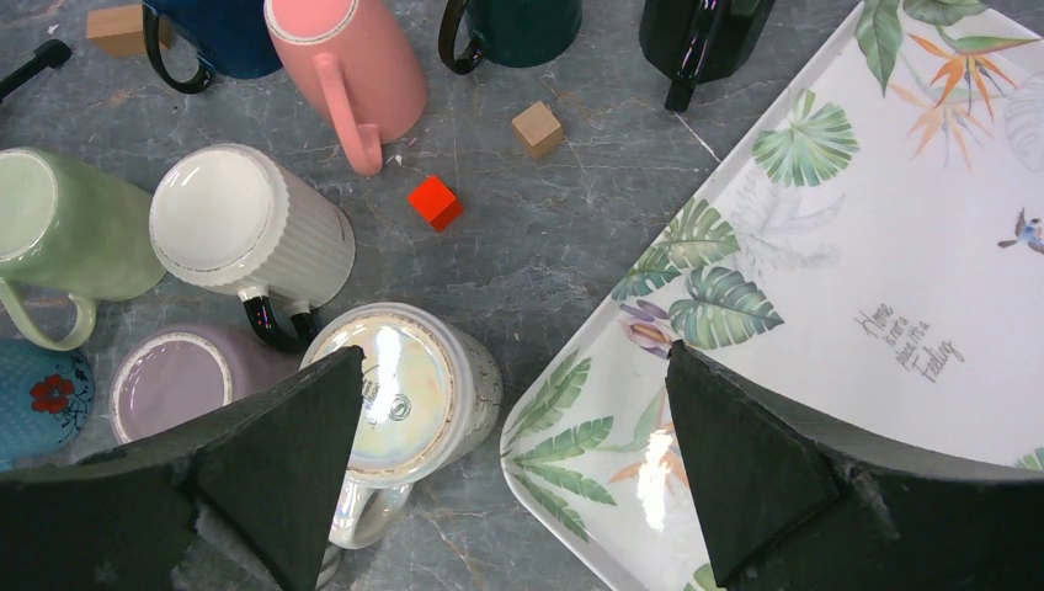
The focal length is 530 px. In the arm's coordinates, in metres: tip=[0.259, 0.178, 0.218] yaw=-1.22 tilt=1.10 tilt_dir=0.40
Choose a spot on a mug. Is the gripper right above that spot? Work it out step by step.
Mug: at (74, 212)
Spot straight below the gripper: (549, 387)
Gap right in the image ≈ -0.283 m
Gap up in the image ≈ 0.103 m
Image right, in the arm's axes = (cos(yaw), sin(yaw)) = (cos(-1.22), sin(-1.22)) = (0.344, -0.939)
Image up, in the arm's axes = (-sin(yaw), cos(yaw)) = (0.939, 0.344)
Move = gap right × image right + gap up × image up = -0.283 × (0.344, -0.939) + 0.103 × (0.939, 0.344) = (-0.001, 0.301) m
New position = tip + move = (0.259, 0.178) + (-0.001, 0.301) = (0.258, 0.479) m
Length of the move = √((-0.001)² + 0.301²) = 0.301 m
Lined up (within 0.02 m)? 0.301 ≥ 0.02, so no
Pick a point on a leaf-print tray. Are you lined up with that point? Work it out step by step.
Leaf-print tray: at (842, 267)
Spot straight below the gripper: (549, 387)
Gap right in the image ≈ 0.192 m
Gap up in the image ≈ 0.074 m
Image right, in the arm's axes = (cos(yaw), sin(yaw)) = (cos(-1.22), sin(-1.22)) = (0.344, -0.939)
Image up, in the arm's axes = (-sin(yaw), cos(yaw)) = (0.939, 0.344)
Move = gap right × image right + gap up × image up = 0.192 × (0.344, -0.939) + 0.074 × (0.939, 0.344) = (0.136, -0.155) m
New position = tip + move = (0.259, 0.178) + (0.136, -0.155) = (0.395, 0.023) m
Length of the move = √(0.136² + (-0.155)²) = 0.206 m
Lined up (within 0.02 m)? 0.206 ≥ 0.02, so no
